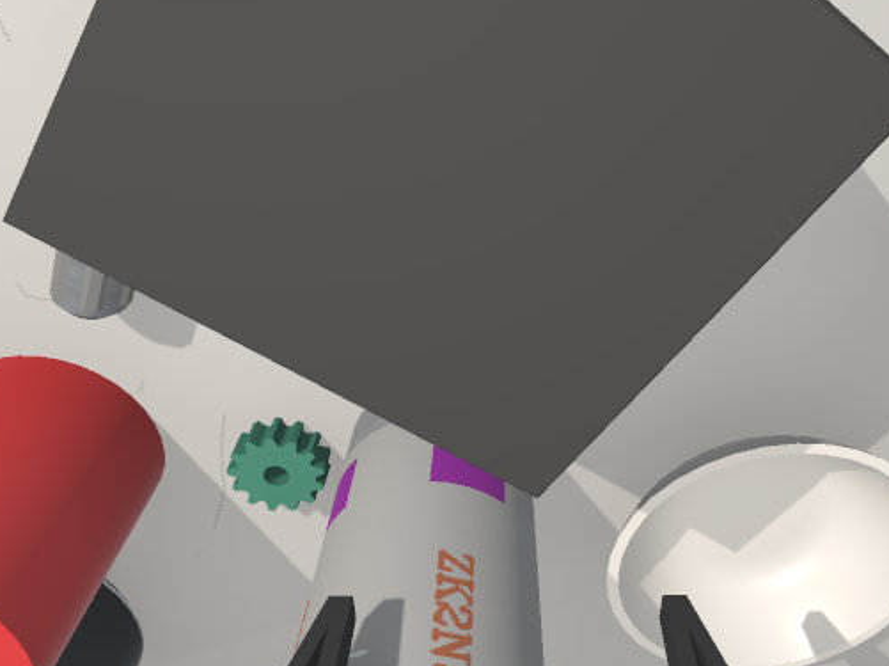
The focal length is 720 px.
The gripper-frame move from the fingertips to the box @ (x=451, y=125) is 0.6 cm left, 7.8 cm up and 0.5 cm forward.
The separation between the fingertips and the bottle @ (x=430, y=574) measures 2.0 cm.
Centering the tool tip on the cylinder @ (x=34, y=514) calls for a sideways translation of 9.7 cm left.
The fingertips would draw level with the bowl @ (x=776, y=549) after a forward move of 7.0 cm.
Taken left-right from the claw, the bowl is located 7.8 cm right.
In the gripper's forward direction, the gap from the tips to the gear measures 6.3 cm.
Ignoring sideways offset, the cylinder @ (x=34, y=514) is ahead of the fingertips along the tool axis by 3.0 cm.
